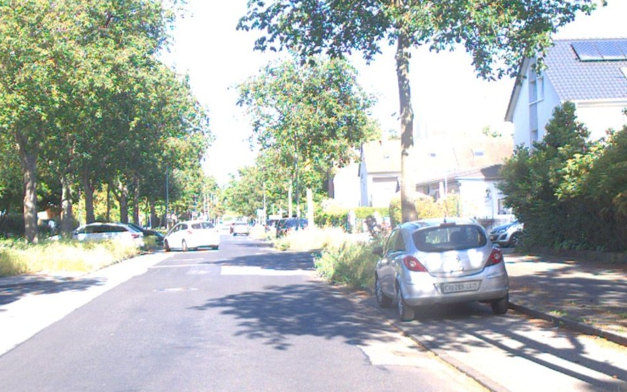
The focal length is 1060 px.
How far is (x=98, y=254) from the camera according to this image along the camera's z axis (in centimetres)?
3733

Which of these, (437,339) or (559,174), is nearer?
(437,339)

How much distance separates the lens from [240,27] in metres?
24.6

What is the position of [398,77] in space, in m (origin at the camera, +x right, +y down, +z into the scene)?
(1.85, -2.48, 23.37)

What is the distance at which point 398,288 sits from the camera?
56.0ft

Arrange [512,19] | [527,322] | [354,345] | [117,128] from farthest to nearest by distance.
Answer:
[117,128] > [512,19] > [527,322] > [354,345]

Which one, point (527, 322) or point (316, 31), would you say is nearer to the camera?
point (527, 322)

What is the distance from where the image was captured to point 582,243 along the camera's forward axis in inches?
1138

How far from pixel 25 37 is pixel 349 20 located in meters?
10.5

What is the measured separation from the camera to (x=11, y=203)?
69.2m

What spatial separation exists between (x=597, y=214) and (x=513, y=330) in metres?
14.5

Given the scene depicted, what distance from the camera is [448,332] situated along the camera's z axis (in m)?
14.5

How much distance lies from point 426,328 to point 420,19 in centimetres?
669

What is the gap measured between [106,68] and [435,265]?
25350 millimetres

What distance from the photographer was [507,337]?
1360 cm

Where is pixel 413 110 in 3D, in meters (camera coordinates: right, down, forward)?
(2.17, -1.79, 23.32)

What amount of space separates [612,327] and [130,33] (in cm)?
3310

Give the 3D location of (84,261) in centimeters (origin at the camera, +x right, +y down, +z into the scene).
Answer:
(-745, 201, 3403)

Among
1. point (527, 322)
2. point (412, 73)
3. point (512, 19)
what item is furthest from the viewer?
point (412, 73)

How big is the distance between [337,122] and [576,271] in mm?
30944

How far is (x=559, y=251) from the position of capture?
101ft

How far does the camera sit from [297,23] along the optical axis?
22289mm

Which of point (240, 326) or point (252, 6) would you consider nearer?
point (240, 326)
